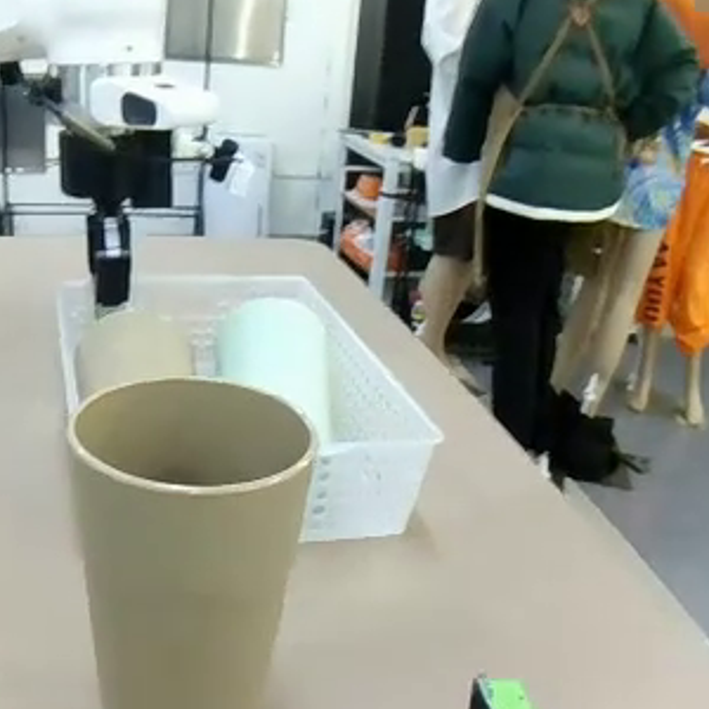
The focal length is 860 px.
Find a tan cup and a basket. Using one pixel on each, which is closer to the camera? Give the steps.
Tan cup: at (183, 596), depth ≈ 28.2 cm
Basket: at (372, 471), depth ≈ 48.3 cm
Depths: 28.2 < 48.3
Closer: tan cup
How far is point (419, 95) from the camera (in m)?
3.998
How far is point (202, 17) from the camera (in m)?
3.624
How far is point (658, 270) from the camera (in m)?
2.674
